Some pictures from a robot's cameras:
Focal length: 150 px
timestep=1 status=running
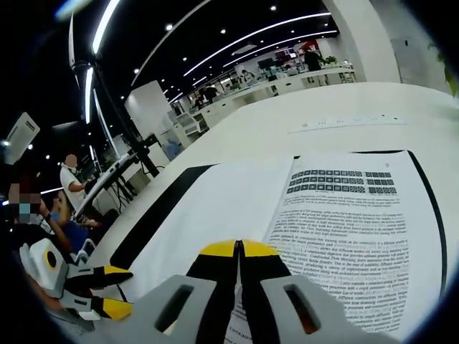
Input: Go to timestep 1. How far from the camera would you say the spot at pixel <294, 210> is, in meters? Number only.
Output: 0.14
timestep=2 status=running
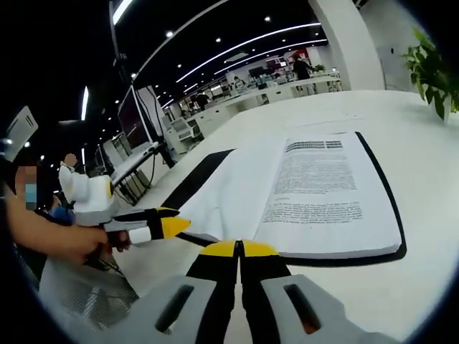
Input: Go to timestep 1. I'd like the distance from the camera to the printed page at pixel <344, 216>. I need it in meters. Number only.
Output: 0.10
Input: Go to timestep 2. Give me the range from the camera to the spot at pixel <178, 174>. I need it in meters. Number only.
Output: 0.51
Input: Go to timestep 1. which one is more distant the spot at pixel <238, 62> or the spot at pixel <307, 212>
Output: spot at pixel <238, 62>
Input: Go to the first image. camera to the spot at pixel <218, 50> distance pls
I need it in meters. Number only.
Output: 3.79
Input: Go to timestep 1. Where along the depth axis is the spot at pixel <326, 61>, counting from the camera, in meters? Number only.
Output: 3.03
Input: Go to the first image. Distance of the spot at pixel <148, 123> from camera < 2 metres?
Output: no
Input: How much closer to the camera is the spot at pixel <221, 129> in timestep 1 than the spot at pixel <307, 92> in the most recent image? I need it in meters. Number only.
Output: 2.97
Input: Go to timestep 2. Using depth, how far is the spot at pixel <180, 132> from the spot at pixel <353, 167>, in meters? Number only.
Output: 3.46
